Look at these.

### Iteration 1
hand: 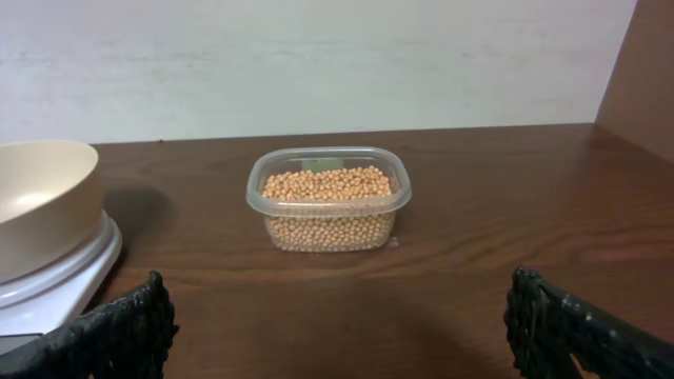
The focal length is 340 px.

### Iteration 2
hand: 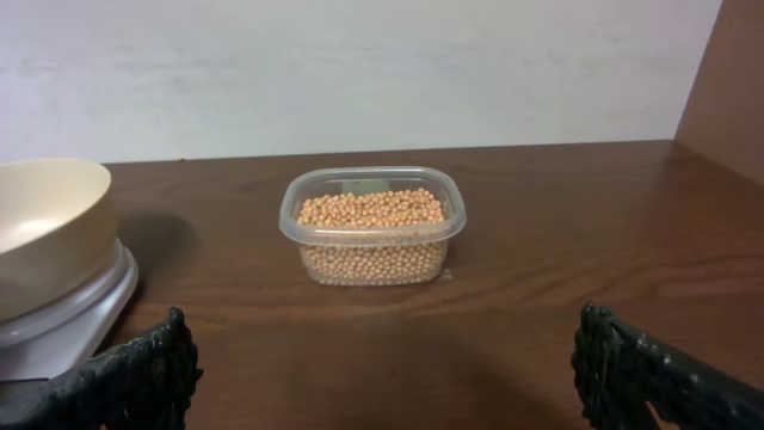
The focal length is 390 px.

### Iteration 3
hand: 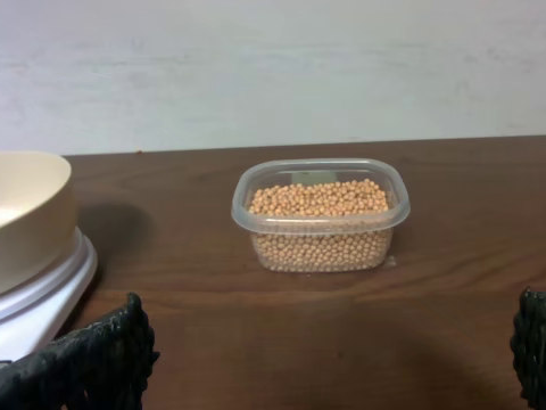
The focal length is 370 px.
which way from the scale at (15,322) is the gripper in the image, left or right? right
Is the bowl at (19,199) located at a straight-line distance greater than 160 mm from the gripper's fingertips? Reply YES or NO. YES
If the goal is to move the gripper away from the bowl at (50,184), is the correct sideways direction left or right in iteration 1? right
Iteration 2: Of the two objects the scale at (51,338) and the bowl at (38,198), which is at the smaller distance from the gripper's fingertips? scale
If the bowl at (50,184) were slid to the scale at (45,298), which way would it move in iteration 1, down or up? down
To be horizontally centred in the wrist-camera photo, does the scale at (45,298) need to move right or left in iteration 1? right
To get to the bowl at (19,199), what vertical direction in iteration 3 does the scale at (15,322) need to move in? up
